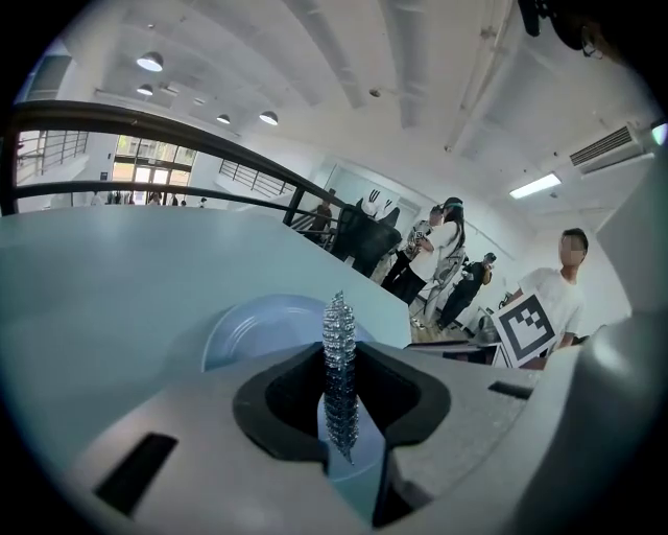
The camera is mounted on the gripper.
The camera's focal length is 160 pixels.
depth at pixel (419, 144) (m) = 2.995
the plate at (260, 324) depth estimate (m) = 0.206
viewer distance to pixel (235, 176) (m) = 4.971
nearest to cam (pixel (218, 358)|pixel (381, 223)) = pixel (218, 358)
pixel (364, 210) observed depth (m) = 1.066
pixel (201, 193) distance from lens (m) = 0.512
